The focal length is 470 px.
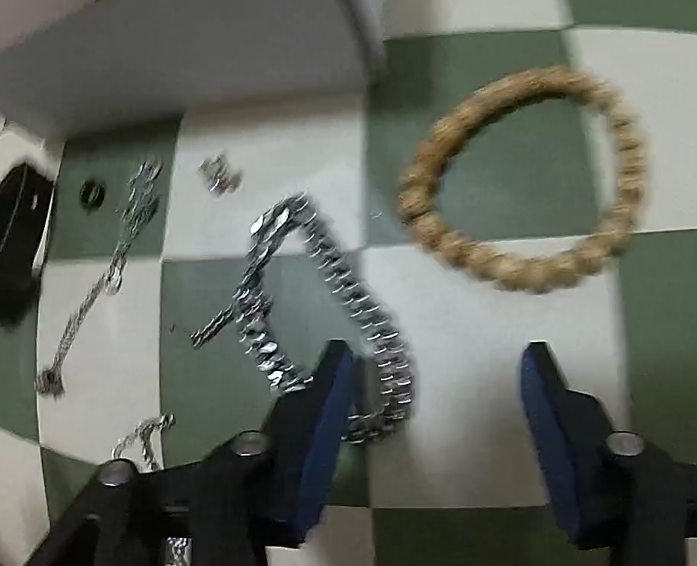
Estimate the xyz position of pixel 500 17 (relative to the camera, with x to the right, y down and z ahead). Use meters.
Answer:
(0.052, -0.095, 0.143)

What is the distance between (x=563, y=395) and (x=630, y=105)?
0.337 ft

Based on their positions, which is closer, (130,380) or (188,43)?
(188,43)

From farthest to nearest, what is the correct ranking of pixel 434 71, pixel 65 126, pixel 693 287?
1. pixel 65 126
2. pixel 434 71
3. pixel 693 287

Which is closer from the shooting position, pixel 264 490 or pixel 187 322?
pixel 264 490

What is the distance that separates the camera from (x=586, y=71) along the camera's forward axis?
0.432ft

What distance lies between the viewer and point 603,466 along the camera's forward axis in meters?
0.068

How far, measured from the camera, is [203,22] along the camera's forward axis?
0.382ft

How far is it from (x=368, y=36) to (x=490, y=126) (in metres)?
0.048

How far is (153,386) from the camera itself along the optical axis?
0.154m

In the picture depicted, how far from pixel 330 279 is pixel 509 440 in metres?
0.070

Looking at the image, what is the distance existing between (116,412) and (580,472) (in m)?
0.154

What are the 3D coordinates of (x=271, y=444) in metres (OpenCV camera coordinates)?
(-0.015, 0.030, 0.083)

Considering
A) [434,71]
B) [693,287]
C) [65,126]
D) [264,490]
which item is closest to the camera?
[264,490]

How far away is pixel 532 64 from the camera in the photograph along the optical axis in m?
0.137

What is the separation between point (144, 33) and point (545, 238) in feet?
0.449

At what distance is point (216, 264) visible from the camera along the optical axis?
15.4cm

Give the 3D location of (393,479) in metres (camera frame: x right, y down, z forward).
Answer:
(0.011, 0.057, 0.129)

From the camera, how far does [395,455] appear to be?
0.425 ft

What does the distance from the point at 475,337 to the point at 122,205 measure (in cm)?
14.0

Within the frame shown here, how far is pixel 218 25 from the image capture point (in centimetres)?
11.8

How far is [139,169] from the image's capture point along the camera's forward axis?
17.1cm

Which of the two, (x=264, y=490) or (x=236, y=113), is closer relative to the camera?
(x=264, y=490)
